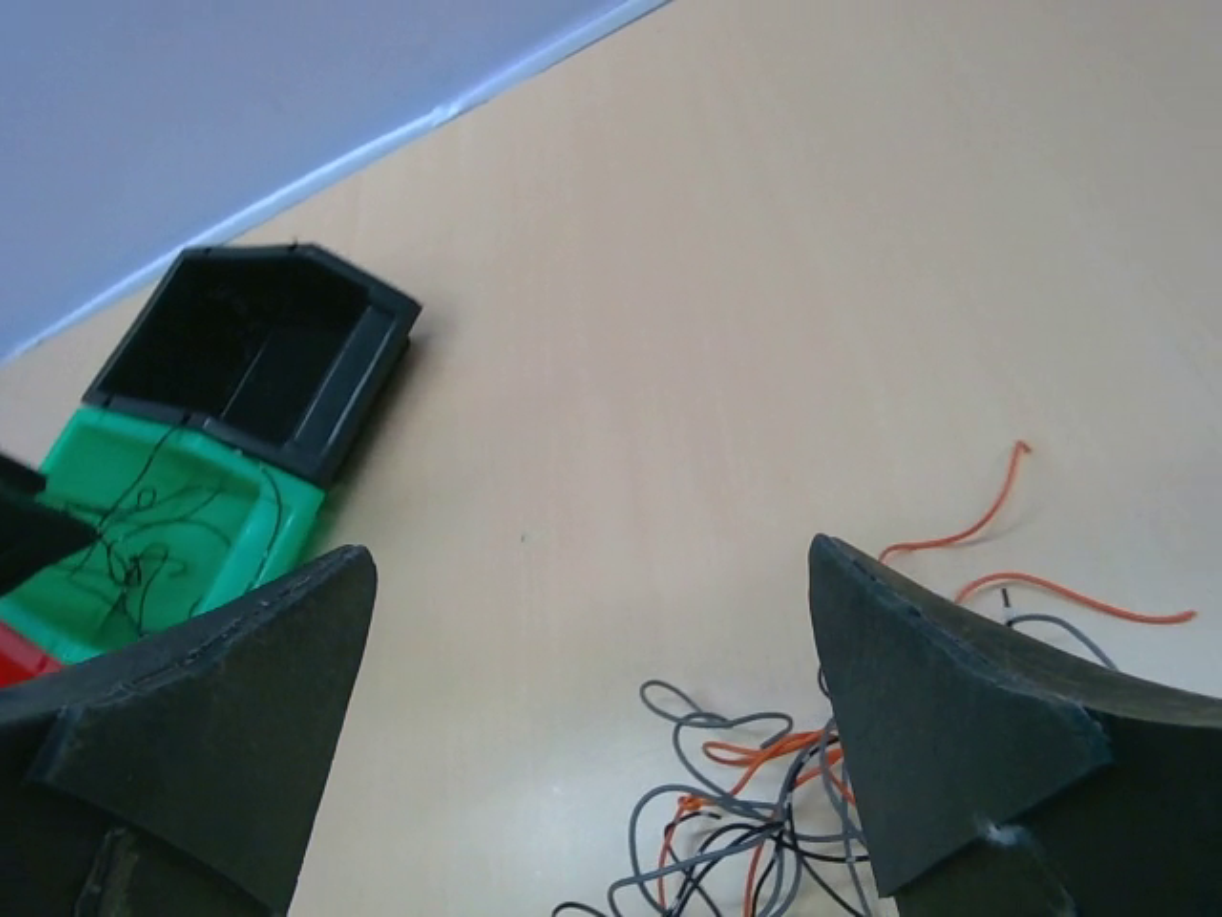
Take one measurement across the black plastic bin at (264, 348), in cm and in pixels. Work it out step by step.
Real span ≈ 11.9 cm
Opposite edges: (209, 435), (314, 246)
Apparent span = sqrt((314 - 209)^2 + (435 - 246)^2) = 216 px
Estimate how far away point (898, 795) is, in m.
0.104
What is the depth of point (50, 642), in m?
0.362
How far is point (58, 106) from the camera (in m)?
0.569
